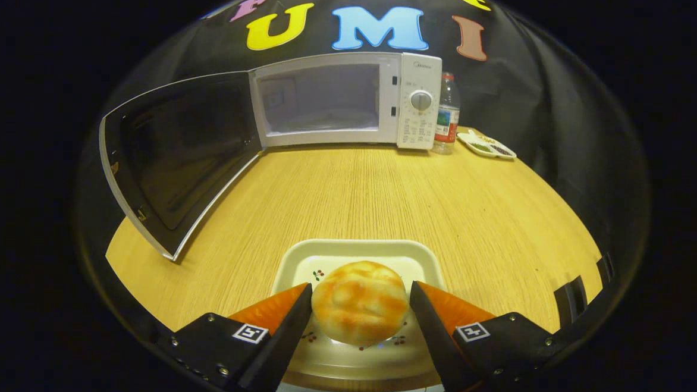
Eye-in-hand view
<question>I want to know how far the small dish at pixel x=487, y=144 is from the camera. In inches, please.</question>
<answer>16.7</answer>
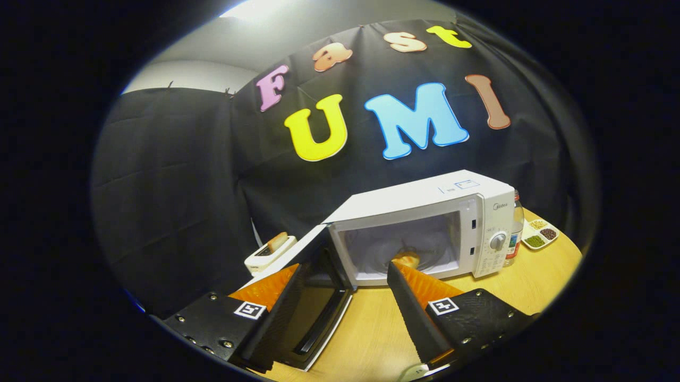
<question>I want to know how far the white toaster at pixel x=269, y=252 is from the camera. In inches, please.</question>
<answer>17.0</answer>
